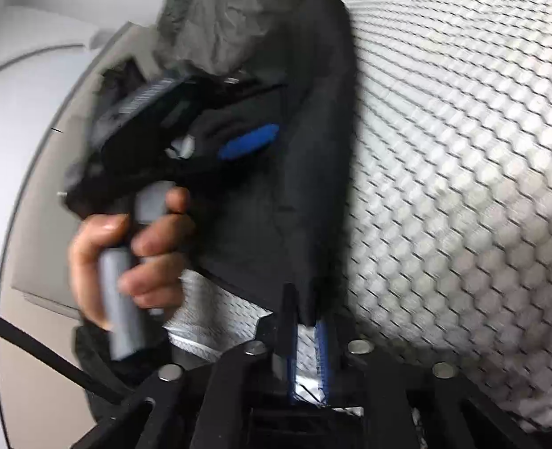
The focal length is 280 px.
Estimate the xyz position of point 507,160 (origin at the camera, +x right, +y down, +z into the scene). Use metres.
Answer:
(0.079, -0.023, 0.068)

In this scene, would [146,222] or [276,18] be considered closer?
[146,222]

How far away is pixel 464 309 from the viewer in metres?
0.076

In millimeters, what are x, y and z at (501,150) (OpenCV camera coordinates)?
(79, -27, 71)

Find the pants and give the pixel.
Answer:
[319, 134]

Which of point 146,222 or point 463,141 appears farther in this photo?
point 146,222

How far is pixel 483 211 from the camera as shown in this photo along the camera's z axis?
75 mm

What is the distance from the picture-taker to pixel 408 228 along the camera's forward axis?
104 millimetres

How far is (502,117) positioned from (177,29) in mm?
973

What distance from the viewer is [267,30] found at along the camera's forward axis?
0.488 m

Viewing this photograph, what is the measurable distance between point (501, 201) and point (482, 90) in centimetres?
5.2

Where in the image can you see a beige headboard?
[38, 170]

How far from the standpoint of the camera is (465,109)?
8.9cm

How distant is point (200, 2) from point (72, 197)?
700 millimetres

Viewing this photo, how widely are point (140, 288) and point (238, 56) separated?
0.602 m

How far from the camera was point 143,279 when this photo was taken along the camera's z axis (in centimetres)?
15.2

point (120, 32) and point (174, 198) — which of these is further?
point (120, 32)

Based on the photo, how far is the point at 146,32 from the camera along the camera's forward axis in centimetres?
150.4

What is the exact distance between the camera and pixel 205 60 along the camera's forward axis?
2.013ft
